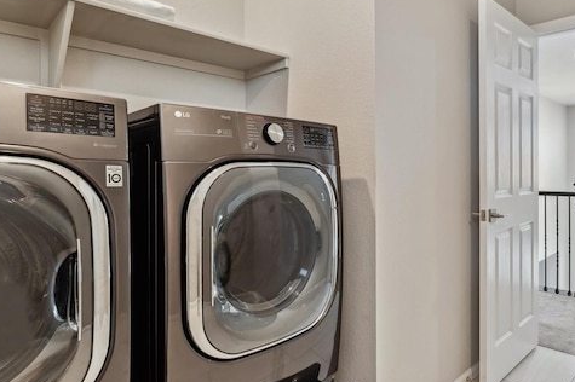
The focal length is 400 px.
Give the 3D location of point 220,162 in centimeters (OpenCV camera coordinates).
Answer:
(-19, -8, 118)

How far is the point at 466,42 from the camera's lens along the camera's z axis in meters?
2.06

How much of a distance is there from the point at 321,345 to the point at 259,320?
32cm

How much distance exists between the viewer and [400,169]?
1.68 meters

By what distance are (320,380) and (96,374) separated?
80 centimetres

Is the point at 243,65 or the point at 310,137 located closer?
the point at 310,137

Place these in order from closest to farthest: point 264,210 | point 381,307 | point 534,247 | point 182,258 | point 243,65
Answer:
point 182,258 < point 264,210 < point 381,307 < point 243,65 < point 534,247

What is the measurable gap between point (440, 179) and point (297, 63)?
888mm

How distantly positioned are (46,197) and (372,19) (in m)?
1.27

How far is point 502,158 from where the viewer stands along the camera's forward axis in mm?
2103

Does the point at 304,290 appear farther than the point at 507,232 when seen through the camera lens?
No

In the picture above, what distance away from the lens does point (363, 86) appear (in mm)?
1590

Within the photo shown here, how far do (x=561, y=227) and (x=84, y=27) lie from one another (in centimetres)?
849

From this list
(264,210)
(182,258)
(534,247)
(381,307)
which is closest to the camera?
(182,258)

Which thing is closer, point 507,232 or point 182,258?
point 182,258

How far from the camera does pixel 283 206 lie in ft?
4.44

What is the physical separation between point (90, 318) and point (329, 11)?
1.46 metres

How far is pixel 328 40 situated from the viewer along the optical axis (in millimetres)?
1728

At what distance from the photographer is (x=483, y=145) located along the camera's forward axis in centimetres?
195

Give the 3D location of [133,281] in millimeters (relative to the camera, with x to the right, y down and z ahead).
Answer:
(-448, 265, 1227)

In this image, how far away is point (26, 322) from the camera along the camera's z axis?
3.03 ft

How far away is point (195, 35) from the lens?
1.63 metres

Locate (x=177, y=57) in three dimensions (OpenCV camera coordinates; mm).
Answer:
(-505, -620, 1888)
